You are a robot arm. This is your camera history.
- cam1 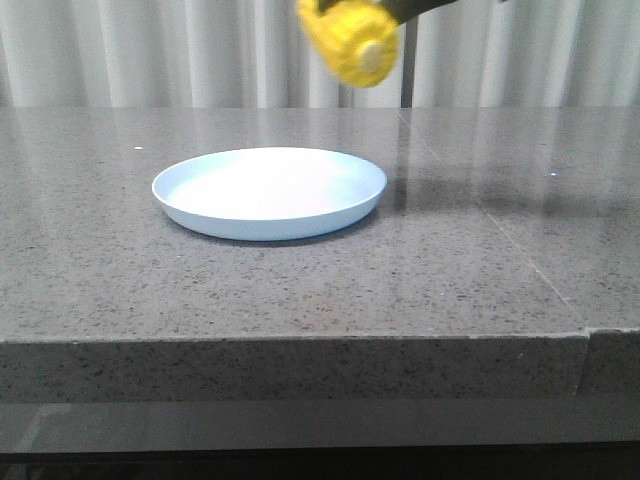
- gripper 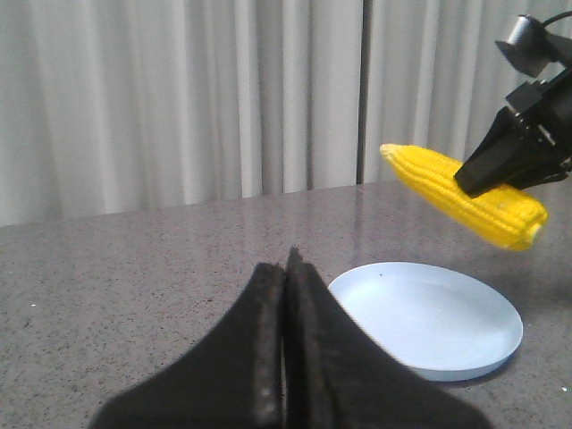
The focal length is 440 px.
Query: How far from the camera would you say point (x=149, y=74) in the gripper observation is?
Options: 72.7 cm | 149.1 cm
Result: 72.7 cm
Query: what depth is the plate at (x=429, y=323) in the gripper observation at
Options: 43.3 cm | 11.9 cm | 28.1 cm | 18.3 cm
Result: 43.3 cm
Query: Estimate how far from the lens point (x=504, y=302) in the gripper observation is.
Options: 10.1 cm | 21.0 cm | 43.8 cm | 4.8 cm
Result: 43.8 cm
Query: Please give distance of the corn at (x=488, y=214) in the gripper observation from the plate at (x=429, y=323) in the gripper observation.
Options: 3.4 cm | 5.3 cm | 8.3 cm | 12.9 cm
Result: 12.9 cm
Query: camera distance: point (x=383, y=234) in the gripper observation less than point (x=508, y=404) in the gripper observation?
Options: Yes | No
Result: No
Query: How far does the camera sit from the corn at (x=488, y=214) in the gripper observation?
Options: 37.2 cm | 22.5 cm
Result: 37.2 cm
